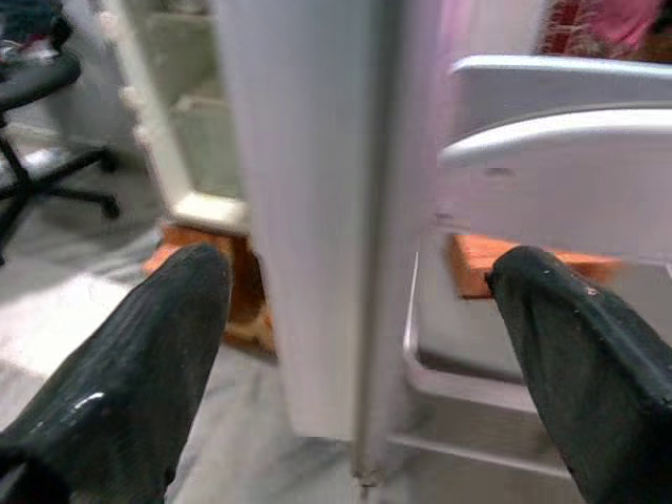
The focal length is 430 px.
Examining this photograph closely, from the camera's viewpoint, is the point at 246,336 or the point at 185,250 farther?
the point at 246,336

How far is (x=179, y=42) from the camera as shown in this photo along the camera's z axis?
878 millimetres

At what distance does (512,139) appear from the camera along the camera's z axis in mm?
246

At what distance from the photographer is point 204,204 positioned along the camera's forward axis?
1005 millimetres

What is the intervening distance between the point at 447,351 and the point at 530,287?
0.456 m

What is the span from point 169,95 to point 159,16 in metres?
0.150

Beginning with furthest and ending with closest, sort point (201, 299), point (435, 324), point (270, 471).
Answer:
1. point (270, 471)
2. point (435, 324)
3. point (201, 299)

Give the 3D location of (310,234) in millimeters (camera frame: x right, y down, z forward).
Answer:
(-16, -9, 292)

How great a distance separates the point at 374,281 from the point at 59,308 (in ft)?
3.630

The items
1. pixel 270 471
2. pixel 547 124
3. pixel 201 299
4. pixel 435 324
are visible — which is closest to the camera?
pixel 201 299

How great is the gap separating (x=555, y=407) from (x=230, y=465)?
0.872 m

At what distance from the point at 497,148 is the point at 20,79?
4.088 ft

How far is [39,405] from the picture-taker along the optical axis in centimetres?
5.6

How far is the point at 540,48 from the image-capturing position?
33.89 inches

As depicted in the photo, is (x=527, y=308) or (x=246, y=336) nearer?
(x=527, y=308)

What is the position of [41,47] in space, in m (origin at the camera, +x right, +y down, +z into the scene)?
(-0.768, -0.526, 1.103)

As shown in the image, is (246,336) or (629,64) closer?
(629,64)

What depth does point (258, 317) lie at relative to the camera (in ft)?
3.450

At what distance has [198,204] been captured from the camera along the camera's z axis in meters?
1.006

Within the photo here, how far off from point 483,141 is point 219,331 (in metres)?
0.211

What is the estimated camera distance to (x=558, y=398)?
77mm

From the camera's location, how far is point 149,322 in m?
0.066

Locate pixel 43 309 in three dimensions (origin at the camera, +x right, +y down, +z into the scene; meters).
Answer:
(-0.760, 0.162, 1.097)
